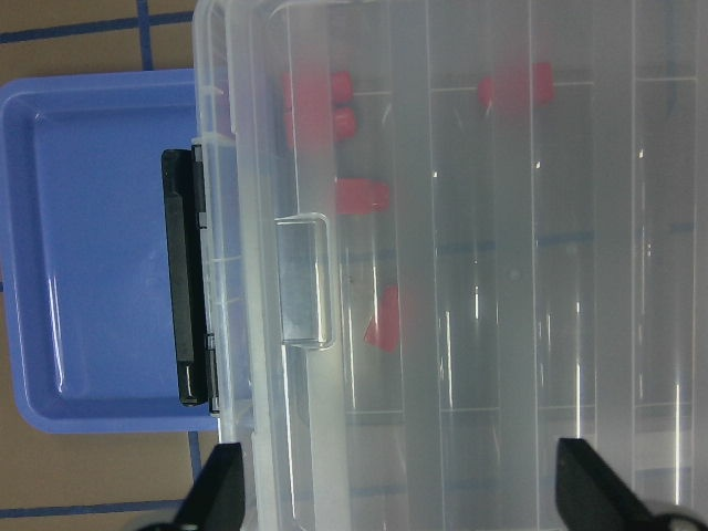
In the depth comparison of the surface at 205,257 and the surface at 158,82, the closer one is the surface at 205,257.
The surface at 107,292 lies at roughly 19.7 in from the camera.
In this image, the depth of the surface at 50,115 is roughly 19.1 in.
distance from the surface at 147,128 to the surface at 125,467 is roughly 13.3 in
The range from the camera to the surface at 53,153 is 19.3 in.
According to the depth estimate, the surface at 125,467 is 20.4 in from the camera.
